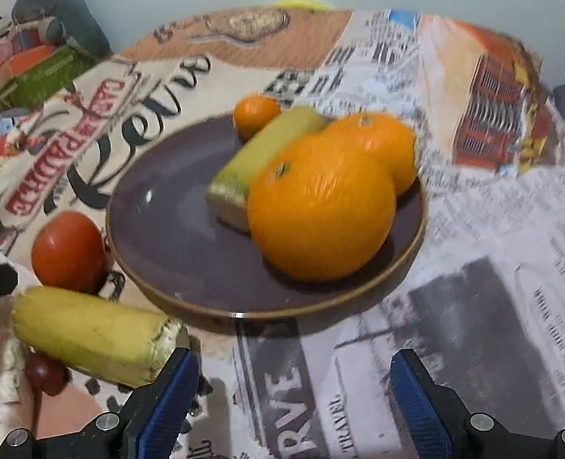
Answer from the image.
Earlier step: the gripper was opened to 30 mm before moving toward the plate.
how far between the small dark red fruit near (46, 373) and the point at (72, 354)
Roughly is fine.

Around 3 cm, point to point.

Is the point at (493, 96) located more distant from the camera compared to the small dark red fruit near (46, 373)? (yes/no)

yes

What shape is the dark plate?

The dark plate is round.

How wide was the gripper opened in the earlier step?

The gripper was opened to 30 mm.

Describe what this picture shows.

A dark plate holding orange fruits and a yellow-green piece sits on a printed cloth, with more fruit-like items to its left and dark gripper fingers at the bottom edge.

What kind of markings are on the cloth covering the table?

Printed letters and colored patches

